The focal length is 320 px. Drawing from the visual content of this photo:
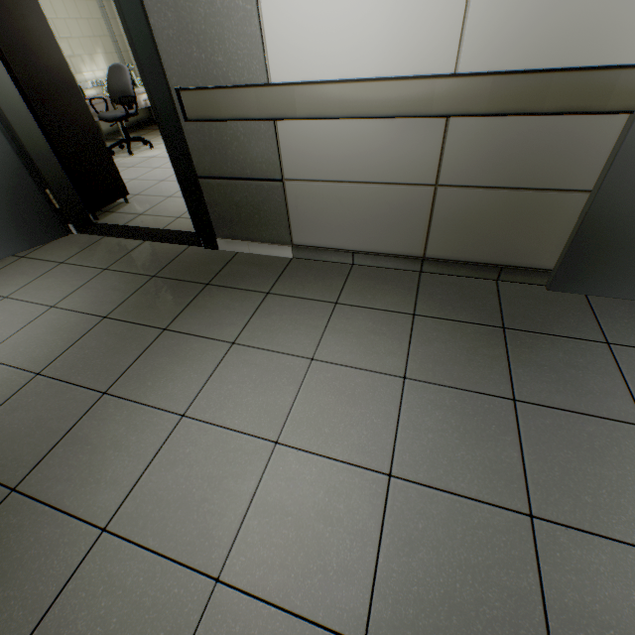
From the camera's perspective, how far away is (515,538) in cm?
109

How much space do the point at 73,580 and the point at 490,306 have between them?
2.33m

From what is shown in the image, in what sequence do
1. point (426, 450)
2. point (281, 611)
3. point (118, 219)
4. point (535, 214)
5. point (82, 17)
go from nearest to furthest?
1. point (281, 611)
2. point (426, 450)
3. point (535, 214)
4. point (118, 219)
5. point (82, 17)

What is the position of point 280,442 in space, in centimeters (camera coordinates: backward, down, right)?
(-142, 56, -17)

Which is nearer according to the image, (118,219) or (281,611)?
(281,611)

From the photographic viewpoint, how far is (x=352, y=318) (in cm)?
198

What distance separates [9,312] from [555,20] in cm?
359

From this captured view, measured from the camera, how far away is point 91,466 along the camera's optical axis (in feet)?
4.57

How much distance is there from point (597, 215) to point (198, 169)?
2.51 metres

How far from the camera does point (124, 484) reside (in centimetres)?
133

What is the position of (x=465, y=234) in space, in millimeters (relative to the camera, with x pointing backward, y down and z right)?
(-2045, -534, 955)

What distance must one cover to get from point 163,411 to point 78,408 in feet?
1.51

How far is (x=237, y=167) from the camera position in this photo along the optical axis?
223 centimetres

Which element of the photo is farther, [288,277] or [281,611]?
[288,277]

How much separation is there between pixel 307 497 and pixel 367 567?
30 cm

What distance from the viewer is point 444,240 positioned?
2.12 m

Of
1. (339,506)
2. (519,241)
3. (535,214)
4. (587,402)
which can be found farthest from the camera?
(519,241)

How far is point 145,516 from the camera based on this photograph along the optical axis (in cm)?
123

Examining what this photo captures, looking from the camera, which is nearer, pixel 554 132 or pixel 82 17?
pixel 554 132

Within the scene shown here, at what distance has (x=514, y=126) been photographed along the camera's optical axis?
1615 millimetres

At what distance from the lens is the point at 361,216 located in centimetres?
218

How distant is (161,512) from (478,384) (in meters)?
1.50

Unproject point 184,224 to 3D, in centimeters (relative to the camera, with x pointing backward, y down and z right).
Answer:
(-321, -94, -135)
